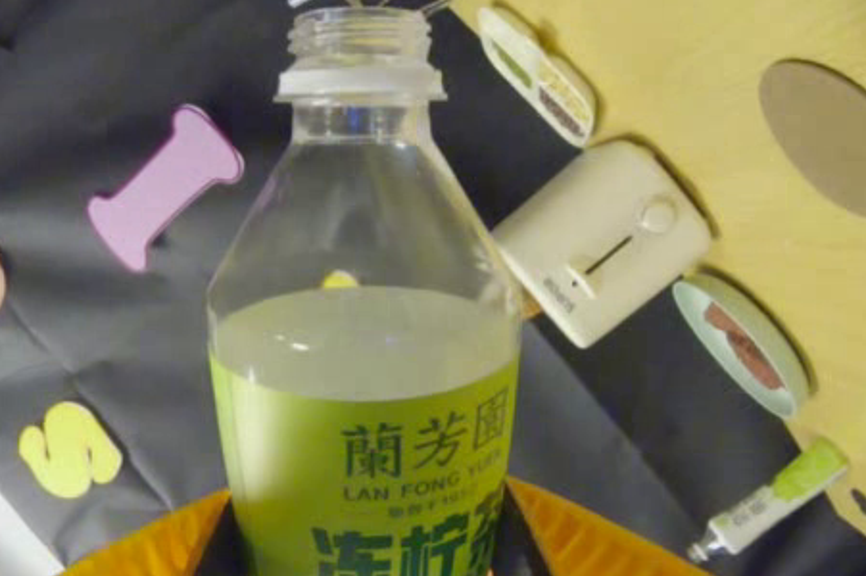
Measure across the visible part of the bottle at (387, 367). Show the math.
Actual size ≈ 5.3 cm
Edges: (212, 367), (517, 367)
Size in pixels = 517 - 212 = 305 px
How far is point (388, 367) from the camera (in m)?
0.093
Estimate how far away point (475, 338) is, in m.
0.099
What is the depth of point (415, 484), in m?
0.094
